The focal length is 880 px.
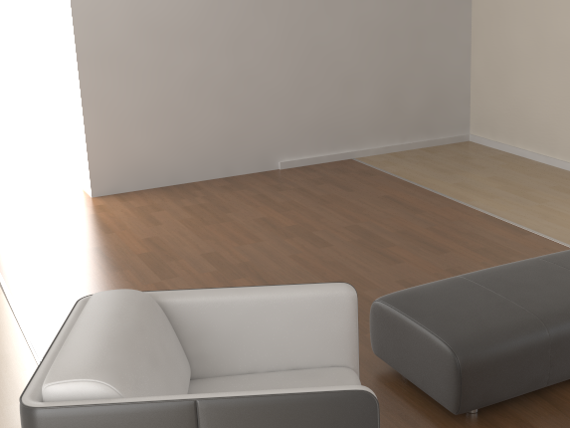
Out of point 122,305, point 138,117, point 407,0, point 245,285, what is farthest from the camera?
point 407,0

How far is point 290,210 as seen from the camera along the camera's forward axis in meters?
6.05

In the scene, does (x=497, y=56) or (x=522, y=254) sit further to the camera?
(x=497, y=56)

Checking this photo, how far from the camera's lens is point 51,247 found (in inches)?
218

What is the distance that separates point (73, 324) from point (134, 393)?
46 cm

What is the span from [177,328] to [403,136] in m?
4.96

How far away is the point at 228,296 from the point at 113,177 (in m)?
3.88

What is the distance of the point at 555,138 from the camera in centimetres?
685

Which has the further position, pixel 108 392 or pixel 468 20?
pixel 468 20

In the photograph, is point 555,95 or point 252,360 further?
point 555,95

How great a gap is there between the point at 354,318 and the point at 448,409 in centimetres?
64

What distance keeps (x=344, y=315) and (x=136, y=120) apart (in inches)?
157

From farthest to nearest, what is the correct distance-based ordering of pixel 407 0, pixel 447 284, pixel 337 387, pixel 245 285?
pixel 407 0 > pixel 245 285 > pixel 447 284 > pixel 337 387

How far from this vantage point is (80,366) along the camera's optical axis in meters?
2.36

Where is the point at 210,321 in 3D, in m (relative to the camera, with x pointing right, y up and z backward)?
(-0.24, -0.36, -2.94)

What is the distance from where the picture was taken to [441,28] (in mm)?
7485

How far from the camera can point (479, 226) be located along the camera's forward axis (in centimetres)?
553

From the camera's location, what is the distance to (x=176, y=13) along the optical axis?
21.3 feet

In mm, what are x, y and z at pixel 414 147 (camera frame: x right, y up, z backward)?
(1131, 579, -7649)

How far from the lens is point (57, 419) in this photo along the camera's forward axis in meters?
2.26

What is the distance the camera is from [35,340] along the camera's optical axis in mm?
4231

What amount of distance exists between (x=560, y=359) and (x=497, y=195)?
293 centimetres

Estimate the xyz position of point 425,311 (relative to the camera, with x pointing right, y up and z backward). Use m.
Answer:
(0.56, -0.38, -3.47)
